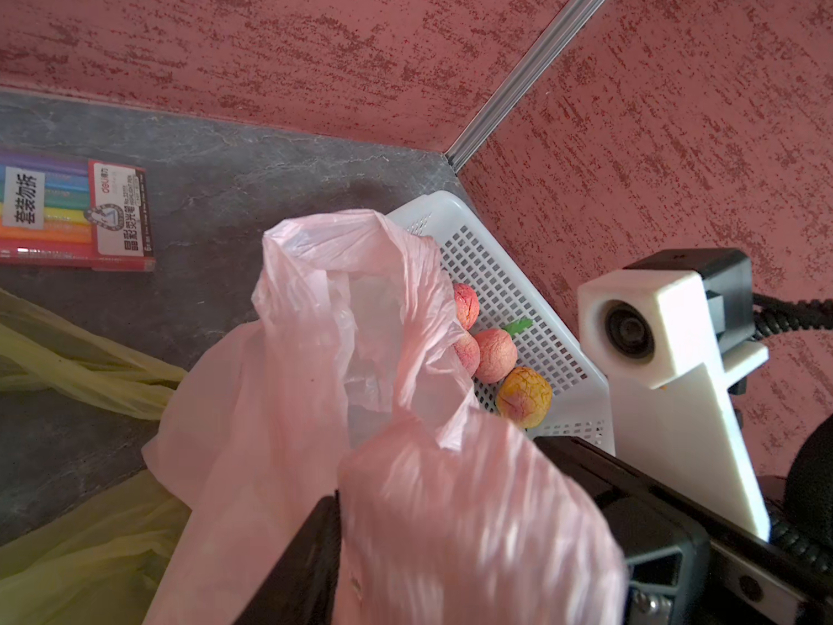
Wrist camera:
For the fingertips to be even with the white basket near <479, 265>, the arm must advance 39.3 cm.
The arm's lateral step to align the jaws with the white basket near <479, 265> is 7.5 cm to the right.
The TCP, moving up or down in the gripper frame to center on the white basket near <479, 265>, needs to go 9.4 cm down.
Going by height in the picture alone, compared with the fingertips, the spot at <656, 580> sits lower.
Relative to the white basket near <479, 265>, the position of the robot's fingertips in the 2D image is lower.
